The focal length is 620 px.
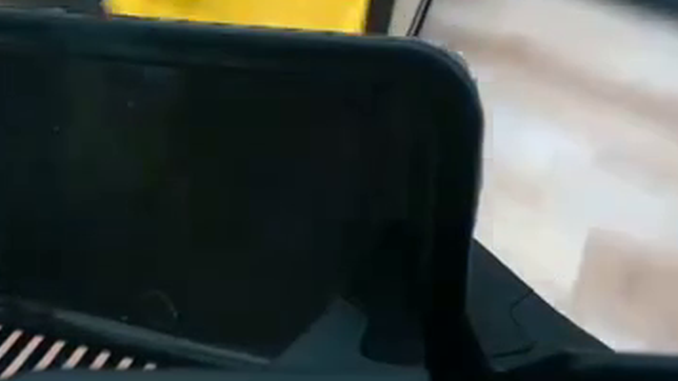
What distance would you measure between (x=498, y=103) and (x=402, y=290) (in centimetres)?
34.4

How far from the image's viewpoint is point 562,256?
364mm

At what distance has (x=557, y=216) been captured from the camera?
1.223 ft

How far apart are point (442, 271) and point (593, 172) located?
33.7 centimetres

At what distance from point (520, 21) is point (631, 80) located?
85mm

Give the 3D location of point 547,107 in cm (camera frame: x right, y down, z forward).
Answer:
(13.9, -5.5, 40.1)

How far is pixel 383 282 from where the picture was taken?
0.079m

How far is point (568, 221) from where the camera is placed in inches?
14.64

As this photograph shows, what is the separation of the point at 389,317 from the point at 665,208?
36.6 cm

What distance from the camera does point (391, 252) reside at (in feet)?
0.293

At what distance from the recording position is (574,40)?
422 millimetres

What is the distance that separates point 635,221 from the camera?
374 millimetres

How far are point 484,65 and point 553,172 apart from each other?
8.6 centimetres

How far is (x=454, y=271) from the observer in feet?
0.267

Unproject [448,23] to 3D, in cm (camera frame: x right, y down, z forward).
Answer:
(7.7, -11.7, 42.1)

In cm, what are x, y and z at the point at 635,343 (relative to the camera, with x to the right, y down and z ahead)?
(16.6, 8.5, 34.7)

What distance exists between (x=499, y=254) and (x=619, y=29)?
0.197 m

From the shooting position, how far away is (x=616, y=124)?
0.398 metres
